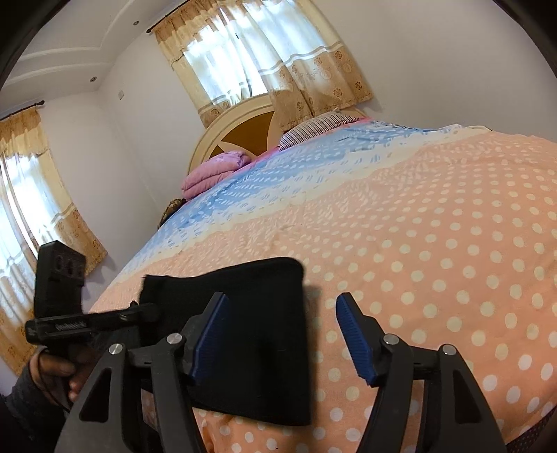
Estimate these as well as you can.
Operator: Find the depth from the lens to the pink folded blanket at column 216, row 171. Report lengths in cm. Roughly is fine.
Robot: 155
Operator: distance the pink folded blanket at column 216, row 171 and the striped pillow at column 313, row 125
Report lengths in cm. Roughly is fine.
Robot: 82
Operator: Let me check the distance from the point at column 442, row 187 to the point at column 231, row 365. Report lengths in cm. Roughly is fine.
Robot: 26
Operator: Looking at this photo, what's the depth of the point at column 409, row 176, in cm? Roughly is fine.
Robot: 25
